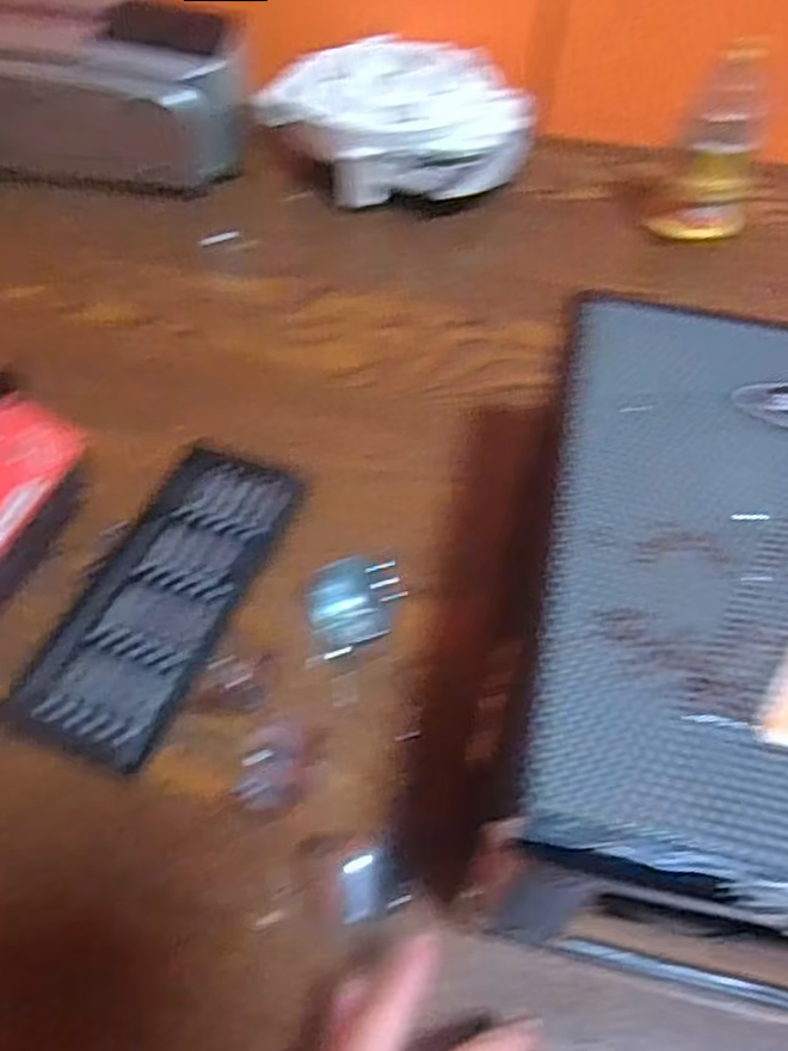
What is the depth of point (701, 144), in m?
0.503
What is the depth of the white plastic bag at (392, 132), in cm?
57.4
